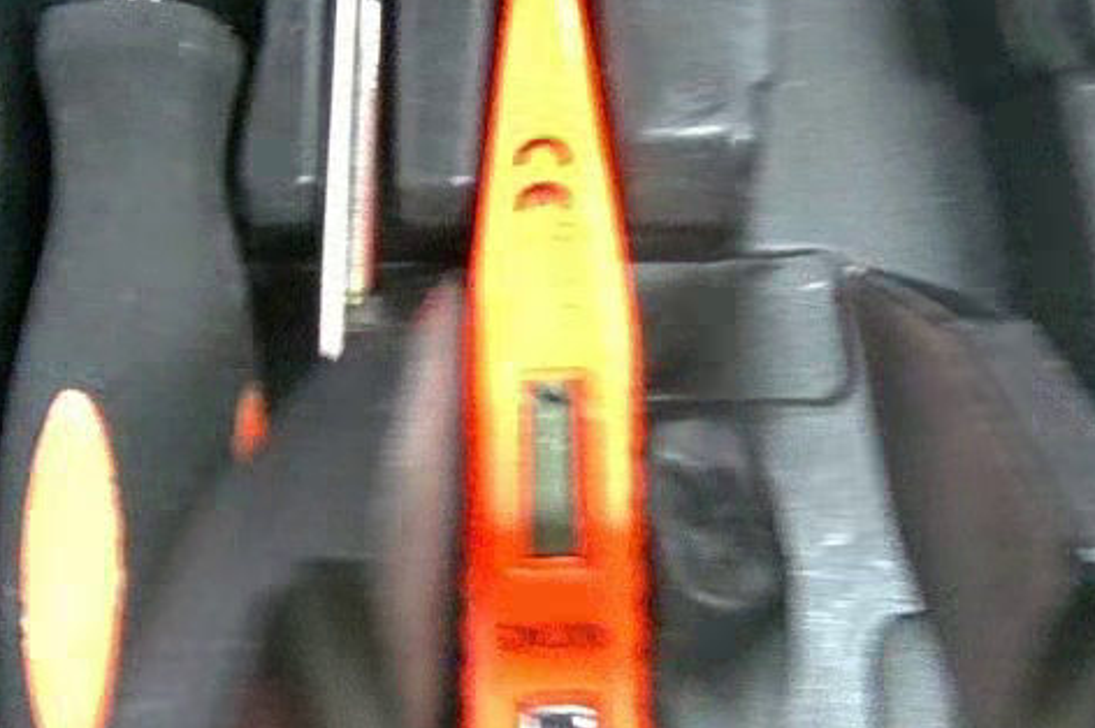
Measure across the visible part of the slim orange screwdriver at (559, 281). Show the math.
Actual span ≈ 1.6 cm
Endpoints: (469, 281), (632, 281)
Span in pixels = 632 - 469 = 163 px
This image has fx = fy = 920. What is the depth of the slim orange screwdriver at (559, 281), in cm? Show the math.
Distance from the camera = focal length × actual span / span in pixels = 920 × 1.6 / 163 = 9.0 cm
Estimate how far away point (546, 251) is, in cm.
9.1
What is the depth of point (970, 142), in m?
0.118
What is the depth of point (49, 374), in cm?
8.1
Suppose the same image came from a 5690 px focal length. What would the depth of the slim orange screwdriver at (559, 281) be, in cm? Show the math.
Distance from the camera = focal length × actual span / span in pixels = 5690 × 1.6 / 163 = 55.9 cm
